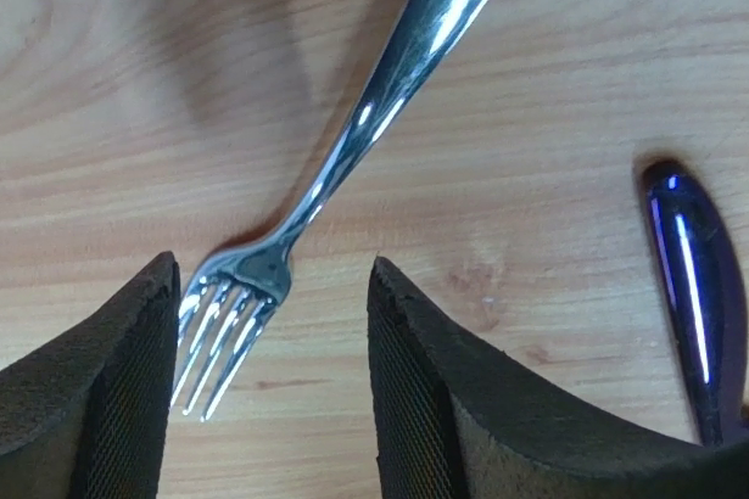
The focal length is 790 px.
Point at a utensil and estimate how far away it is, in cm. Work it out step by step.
Pixel: (694, 287)
Edges: (666, 307), (745, 290)
Apparent size = sqrt((745 - 666)**2 + (307 - 290)**2) = 81 px
Physical size ~ 1.8 cm
Depth = focal length * physical size / apparent size = 790 * 1.8 / 81 = 17.6 cm
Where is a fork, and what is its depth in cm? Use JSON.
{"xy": [419, 40], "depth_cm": 14.8}
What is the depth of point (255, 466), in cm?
25.7
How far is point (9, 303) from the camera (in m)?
0.213
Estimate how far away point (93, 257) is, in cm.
19.9
